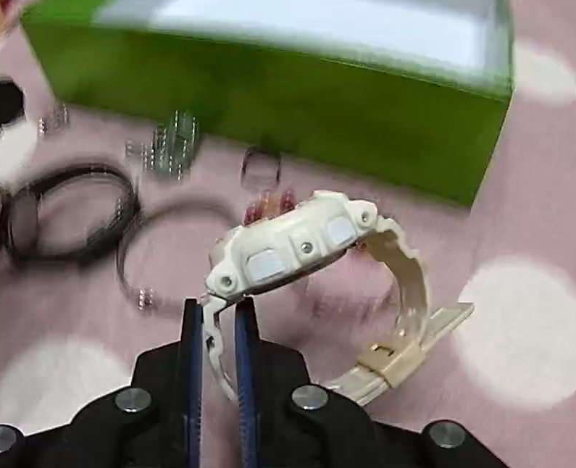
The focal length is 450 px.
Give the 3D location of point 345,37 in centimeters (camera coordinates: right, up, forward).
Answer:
(4.4, 13.9, 29.6)

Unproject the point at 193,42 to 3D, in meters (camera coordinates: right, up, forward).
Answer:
(-0.042, 0.087, 0.187)

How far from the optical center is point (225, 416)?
15.8 centimetres

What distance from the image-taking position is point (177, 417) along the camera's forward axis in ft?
0.260

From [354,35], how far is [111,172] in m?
0.197

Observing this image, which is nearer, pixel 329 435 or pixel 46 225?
pixel 329 435

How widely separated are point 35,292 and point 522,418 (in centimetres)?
22.5

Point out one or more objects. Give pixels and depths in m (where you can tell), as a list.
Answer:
- thin silver bangle [170,250]
- cream digital watch [293,253]: 0.106 m

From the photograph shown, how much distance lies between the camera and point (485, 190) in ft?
0.703

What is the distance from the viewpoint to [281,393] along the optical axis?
8.7 cm

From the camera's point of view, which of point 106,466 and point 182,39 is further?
point 182,39

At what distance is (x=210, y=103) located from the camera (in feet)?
0.712

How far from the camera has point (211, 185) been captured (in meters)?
0.224

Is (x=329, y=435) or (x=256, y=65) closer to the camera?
(x=329, y=435)

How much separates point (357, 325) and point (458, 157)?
83mm

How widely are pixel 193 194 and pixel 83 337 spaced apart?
3.52 inches

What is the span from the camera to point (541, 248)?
0.193 meters

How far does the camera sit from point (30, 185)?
0.198 m
